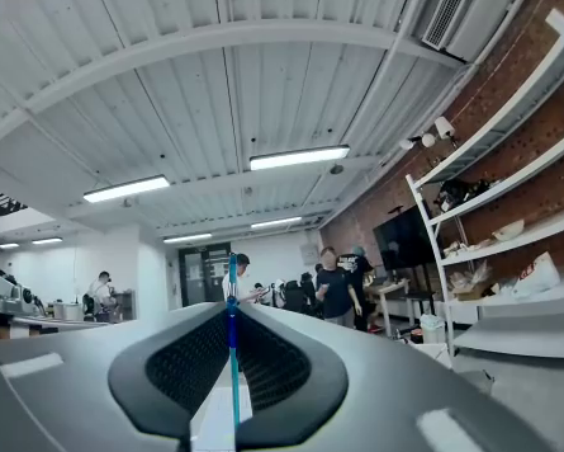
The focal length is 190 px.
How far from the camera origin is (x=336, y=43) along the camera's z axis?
4.109ft

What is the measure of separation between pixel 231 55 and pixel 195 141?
3.559 ft

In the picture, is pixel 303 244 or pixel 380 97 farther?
pixel 303 244

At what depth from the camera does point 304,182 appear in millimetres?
3713

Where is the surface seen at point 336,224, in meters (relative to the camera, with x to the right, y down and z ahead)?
(1.495, -0.045, 5.343)

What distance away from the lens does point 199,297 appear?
185.67 inches

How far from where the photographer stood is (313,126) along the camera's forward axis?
223.7 centimetres

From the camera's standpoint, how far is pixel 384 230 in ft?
9.60

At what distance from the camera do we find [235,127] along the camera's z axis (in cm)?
192.8

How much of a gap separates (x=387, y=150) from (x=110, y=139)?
4115 mm

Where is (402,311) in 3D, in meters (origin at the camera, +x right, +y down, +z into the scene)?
(2.129, 1.470, 3.101)

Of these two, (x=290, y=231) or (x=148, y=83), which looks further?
(x=290, y=231)

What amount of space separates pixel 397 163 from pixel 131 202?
4.17m

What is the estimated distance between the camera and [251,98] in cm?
161.8

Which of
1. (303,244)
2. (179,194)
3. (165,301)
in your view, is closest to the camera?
(179,194)

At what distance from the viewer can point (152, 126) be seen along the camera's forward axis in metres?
1.53

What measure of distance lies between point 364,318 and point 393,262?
0.93 metres
